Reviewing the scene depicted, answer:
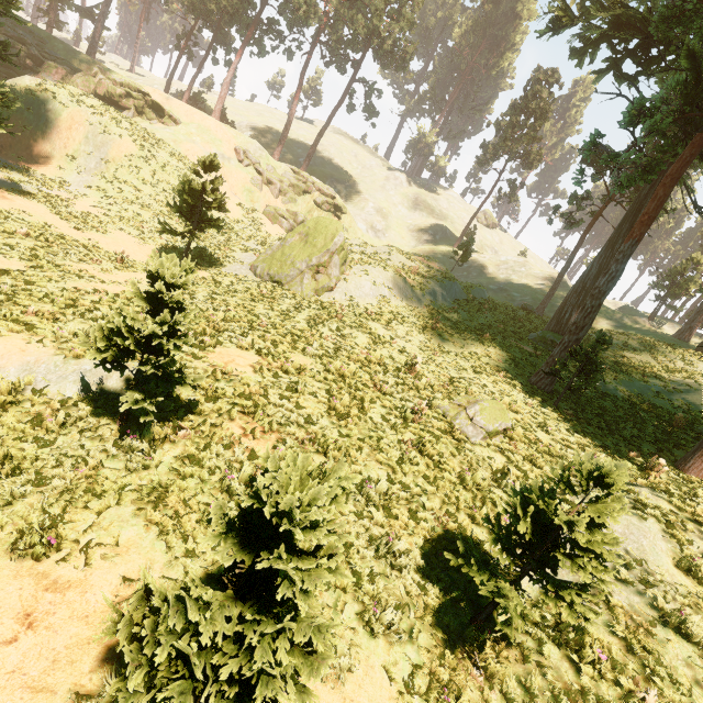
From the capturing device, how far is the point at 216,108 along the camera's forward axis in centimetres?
4294

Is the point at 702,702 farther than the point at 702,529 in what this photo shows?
No

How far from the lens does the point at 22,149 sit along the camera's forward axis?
24375mm

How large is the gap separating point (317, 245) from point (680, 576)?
19.1 metres

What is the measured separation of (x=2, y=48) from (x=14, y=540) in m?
30.6

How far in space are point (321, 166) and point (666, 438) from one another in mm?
61551

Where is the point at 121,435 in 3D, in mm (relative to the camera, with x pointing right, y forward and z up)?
(-4458, 6809, -1628)

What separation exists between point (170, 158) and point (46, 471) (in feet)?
98.4

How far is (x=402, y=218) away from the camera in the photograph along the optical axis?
60781mm

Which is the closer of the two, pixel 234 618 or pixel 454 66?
pixel 234 618

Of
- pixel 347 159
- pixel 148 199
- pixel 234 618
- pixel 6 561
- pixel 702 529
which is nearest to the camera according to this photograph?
pixel 234 618

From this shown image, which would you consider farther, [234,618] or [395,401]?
[395,401]

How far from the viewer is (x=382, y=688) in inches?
186

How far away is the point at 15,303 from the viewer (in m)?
9.59

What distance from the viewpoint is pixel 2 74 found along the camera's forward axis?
33.8 metres

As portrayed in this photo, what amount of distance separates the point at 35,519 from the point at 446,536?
6.95 metres

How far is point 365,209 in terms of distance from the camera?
56.8 meters

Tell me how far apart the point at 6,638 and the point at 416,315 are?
19.6 m

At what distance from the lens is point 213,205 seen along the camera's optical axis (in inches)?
752

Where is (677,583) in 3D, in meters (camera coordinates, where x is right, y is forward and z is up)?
(6.45, 6.96, -4.60)

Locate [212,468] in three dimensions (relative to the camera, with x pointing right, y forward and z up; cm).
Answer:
(-271, 686, -228)

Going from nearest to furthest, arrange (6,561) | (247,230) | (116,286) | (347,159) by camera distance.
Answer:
(6,561) < (116,286) < (247,230) < (347,159)

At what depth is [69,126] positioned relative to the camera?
25.4m
